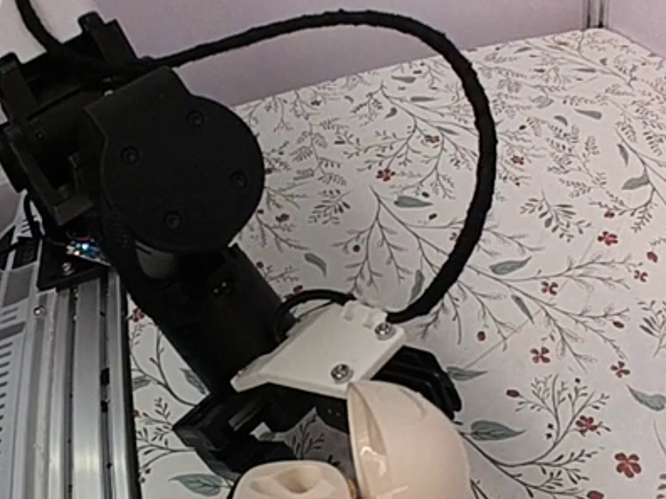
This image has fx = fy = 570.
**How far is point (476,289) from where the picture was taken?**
~40.3 cm.

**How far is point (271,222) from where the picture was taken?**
~49.5 cm.

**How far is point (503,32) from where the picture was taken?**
~79.8 cm.

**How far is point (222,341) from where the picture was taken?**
~25.0 cm.

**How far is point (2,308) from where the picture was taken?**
~46.3 cm.

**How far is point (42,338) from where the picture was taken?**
~42.3 cm.

